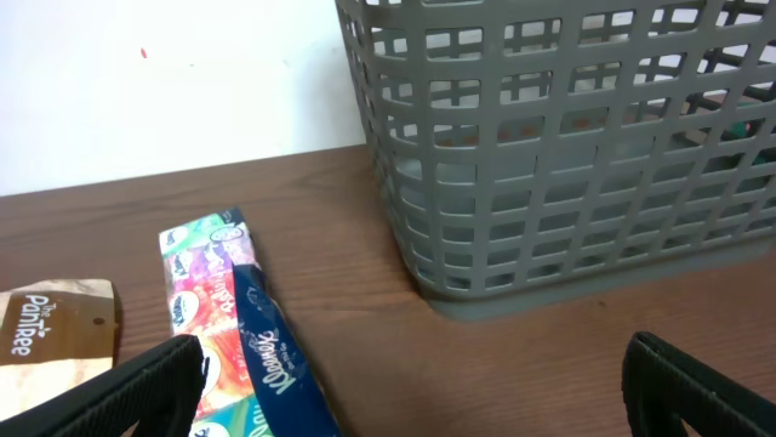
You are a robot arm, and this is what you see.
After the wrist spins the camera half a turn around its viewing axis, where would the tan Pantree pouch located at (57, 313) be relative to the long Kleenex tissue pack located at (262, 396): right or left? Answer in JSON. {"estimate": "right"}
If you cut out the tan Pantree pouch located at (57, 313) and the long Kleenex tissue pack located at (262, 396) and pasted them in a row reversing their left-to-right order, which would be leftmost, the long Kleenex tissue pack located at (262, 396) or the tan Pantree pouch located at (57, 313)? Answer in JSON. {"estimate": "the long Kleenex tissue pack"}
If the items were listed from top to bottom as they appear in the image, would the tan Pantree pouch located at (57, 313) come after the long Kleenex tissue pack located at (262, 396)? Answer in JSON. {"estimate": "no"}
After mirroring the image left-to-right, which would appear higher, the tan Pantree pouch located at (57, 313) or the long Kleenex tissue pack located at (262, 396)? Answer in JSON. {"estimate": "the tan Pantree pouch"}
With fake shallow focus locked on the nearest part of the scene, which of the long Kleenex tissue pack located at (262, 396) or the tan Pantree pouch located at (57, 313) would look crisper? Answer in JSON. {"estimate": "the long Kleenex tissue pack"}
